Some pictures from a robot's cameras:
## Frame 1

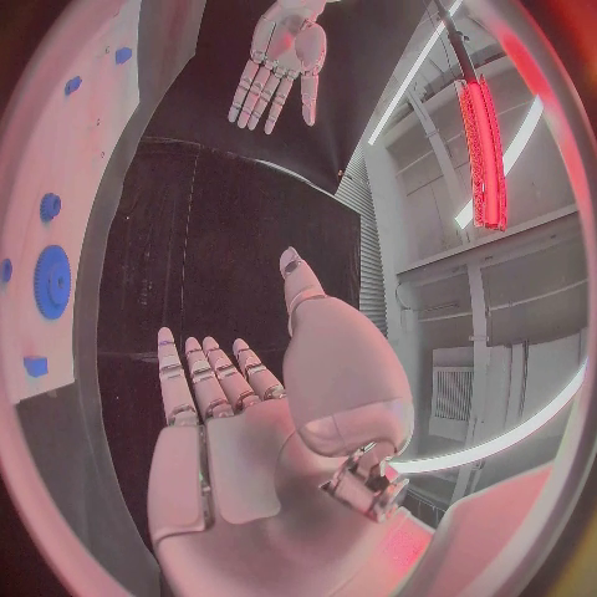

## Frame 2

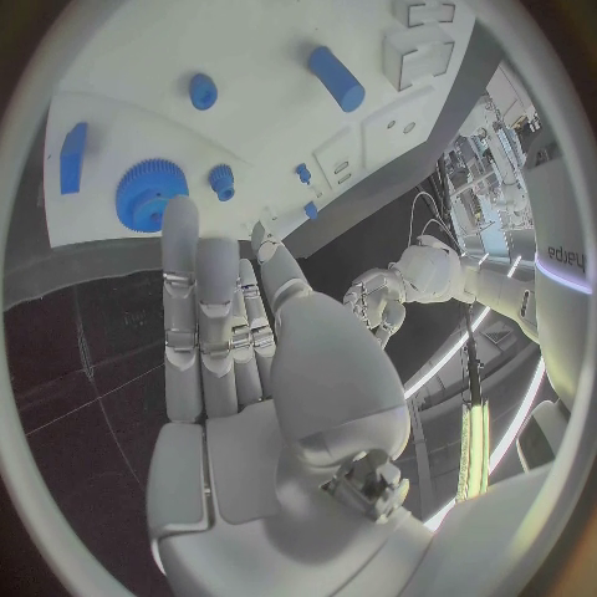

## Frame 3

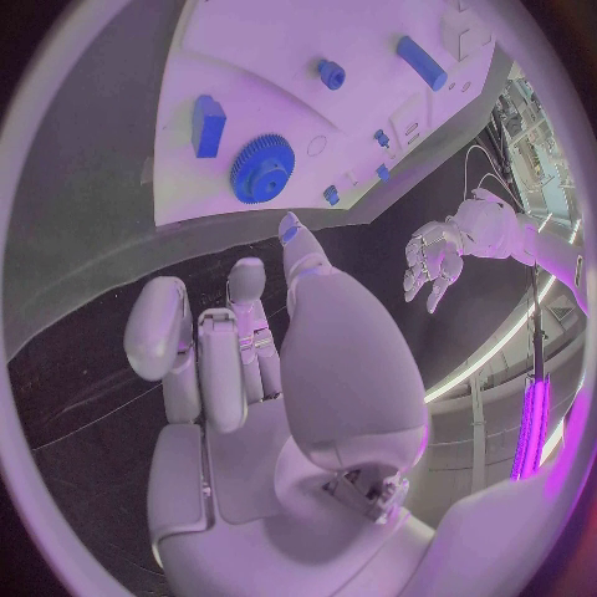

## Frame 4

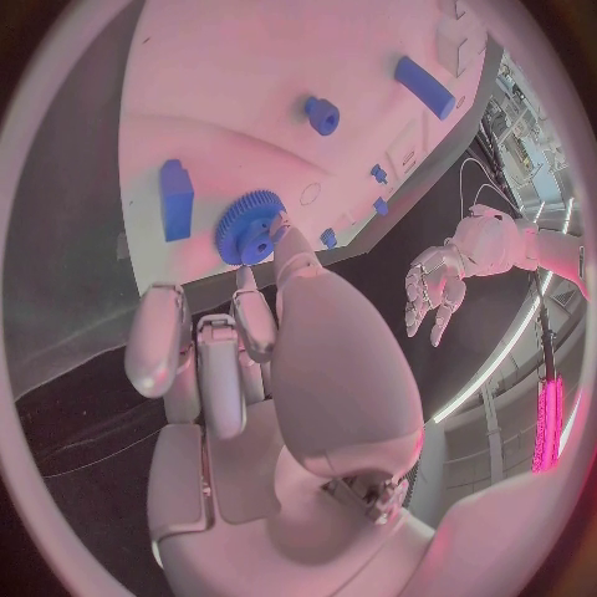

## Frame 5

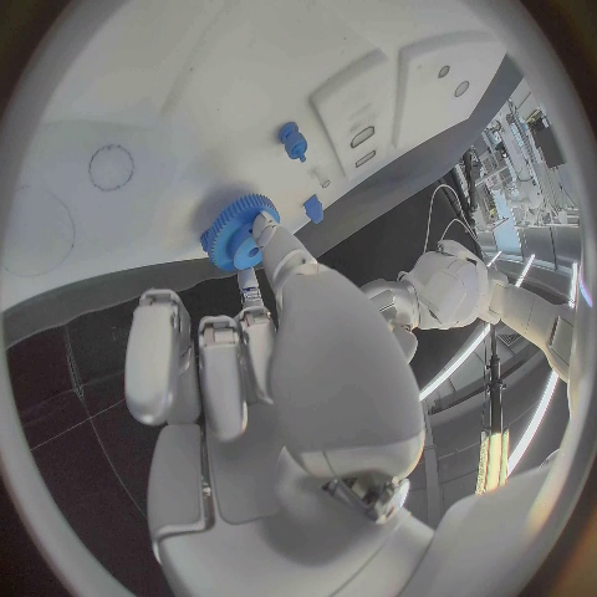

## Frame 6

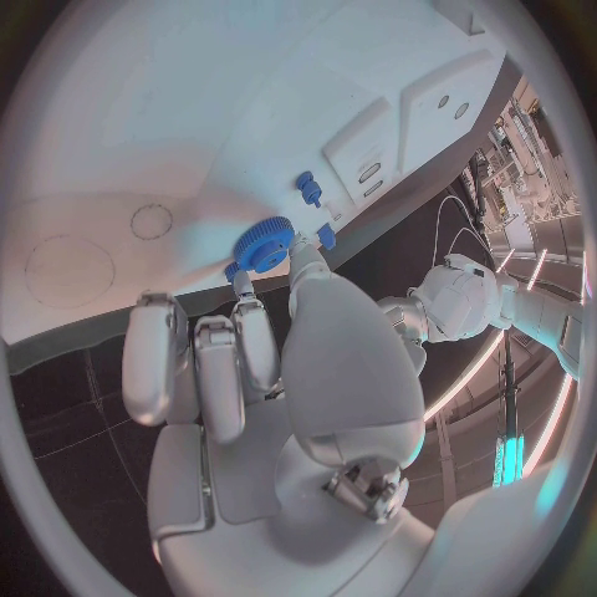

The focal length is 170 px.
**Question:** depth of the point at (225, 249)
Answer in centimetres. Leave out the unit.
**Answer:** 14.5

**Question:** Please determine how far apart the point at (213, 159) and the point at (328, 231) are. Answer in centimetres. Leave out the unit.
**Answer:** 17.6

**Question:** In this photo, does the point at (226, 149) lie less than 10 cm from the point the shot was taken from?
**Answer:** Yes

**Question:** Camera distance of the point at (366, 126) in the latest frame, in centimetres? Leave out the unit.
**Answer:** 8.6

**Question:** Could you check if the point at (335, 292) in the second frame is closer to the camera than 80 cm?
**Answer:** No

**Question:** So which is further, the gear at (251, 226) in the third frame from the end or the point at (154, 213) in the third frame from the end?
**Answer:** gear at (251, 226) in the third frame from the end

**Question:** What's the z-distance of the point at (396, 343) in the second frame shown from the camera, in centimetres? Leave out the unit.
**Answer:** 110.5

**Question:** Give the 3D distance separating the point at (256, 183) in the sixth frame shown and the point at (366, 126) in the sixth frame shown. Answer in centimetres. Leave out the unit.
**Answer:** 8.3

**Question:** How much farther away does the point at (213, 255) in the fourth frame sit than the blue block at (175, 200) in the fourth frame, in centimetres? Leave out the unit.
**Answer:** 8.6

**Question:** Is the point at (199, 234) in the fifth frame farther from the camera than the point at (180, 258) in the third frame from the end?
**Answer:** Yes

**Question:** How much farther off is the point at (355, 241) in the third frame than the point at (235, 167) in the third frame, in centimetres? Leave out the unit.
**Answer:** 95.2

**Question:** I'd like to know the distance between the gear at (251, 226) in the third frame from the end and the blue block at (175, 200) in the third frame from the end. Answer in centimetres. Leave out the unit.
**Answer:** 7.0

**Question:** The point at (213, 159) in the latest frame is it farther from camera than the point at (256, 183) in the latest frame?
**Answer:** No

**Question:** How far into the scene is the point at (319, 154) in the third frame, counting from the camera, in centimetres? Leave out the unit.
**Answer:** 16.9

